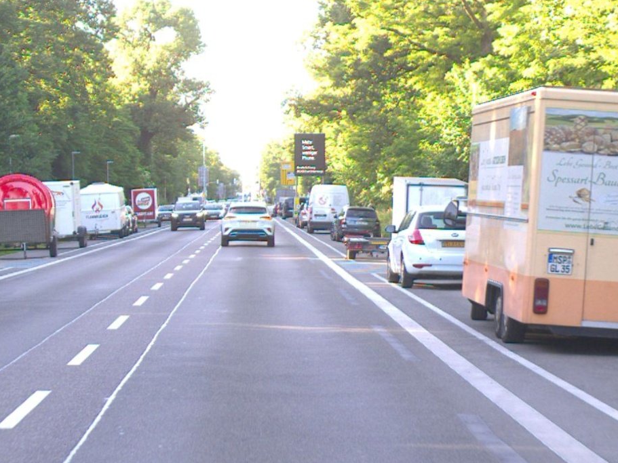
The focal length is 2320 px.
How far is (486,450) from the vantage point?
14.2 metres

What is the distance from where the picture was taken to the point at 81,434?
15.0m

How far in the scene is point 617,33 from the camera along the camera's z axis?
190 ft

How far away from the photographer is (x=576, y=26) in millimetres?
61766

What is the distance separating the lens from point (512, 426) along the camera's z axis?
15.8m

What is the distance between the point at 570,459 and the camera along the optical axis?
13.9 meters

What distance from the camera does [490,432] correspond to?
15.3 m

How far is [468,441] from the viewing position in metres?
14.7
